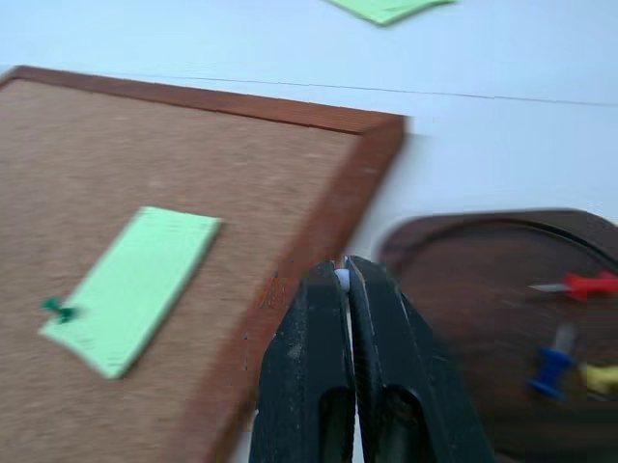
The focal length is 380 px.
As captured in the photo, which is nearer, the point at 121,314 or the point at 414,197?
the point at 121,314

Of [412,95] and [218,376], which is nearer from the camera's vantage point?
[218,376]

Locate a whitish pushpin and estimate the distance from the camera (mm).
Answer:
(340, 280), 91 mm

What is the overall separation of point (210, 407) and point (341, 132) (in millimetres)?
143

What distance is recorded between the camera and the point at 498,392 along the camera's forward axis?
114 millimetres

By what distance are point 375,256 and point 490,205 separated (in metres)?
0.057

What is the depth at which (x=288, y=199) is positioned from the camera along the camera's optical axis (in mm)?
178

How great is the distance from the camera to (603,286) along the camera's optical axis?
123 mm

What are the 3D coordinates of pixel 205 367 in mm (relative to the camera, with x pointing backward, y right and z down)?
(-137, -36, 49)

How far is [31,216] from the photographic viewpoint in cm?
21.5

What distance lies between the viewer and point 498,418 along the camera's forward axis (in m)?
0.109

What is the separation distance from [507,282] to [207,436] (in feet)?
0.374

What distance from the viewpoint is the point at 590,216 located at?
141 millimetres

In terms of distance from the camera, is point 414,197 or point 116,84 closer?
point 414,197

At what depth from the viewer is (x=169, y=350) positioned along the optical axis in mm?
144

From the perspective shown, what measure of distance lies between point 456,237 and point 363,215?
42 millimetres

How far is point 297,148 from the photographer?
20.1 centimetres

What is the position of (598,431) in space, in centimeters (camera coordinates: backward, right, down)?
(-10.3, 8.0, 5.5)
